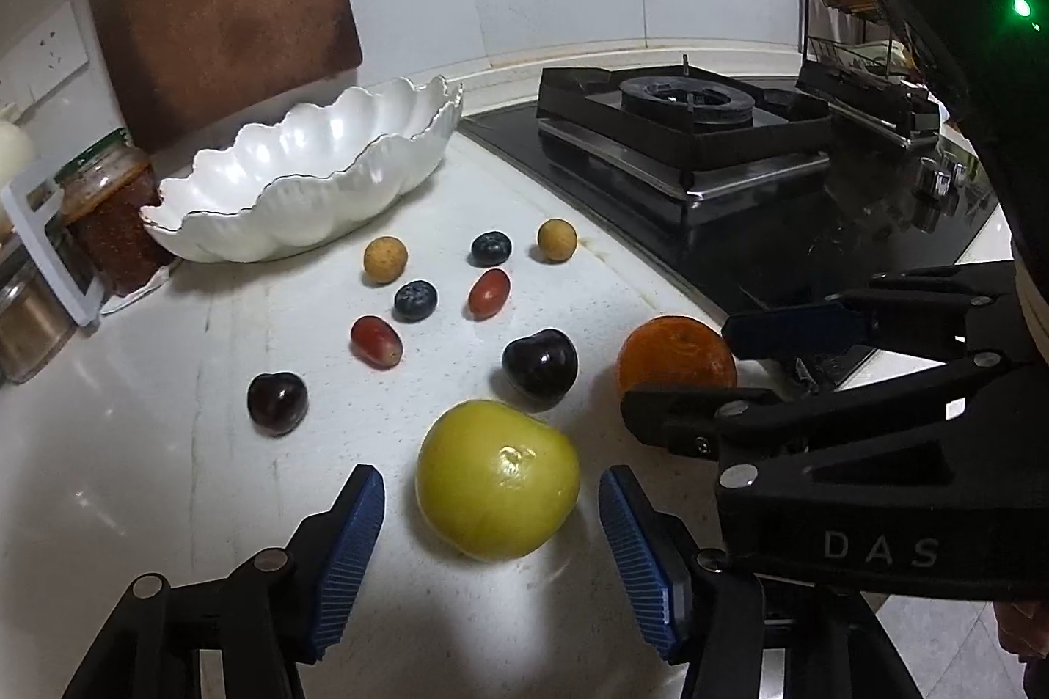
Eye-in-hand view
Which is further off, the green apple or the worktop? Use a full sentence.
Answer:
Depth comparison of the green apple and the worktop: the farther is the worktop.
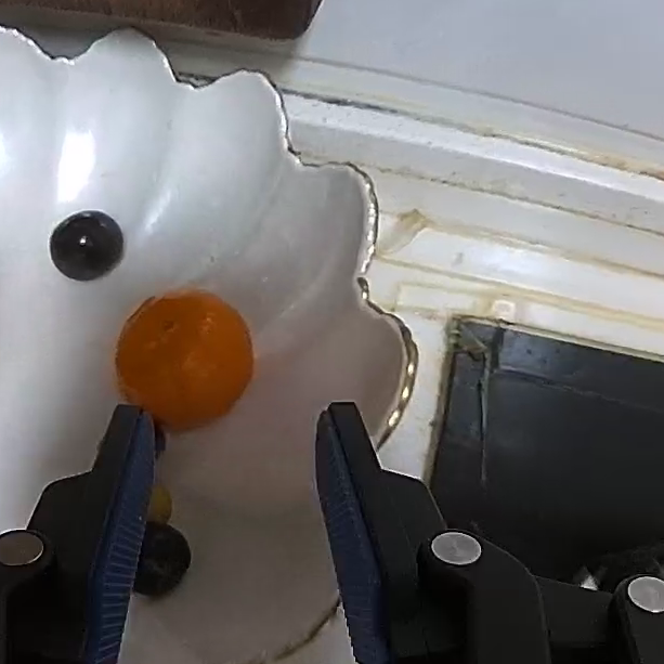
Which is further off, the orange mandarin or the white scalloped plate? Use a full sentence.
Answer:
Depth comparison of the orange mandarin and the white scalloped plate: the farther is the white scalloped plate.
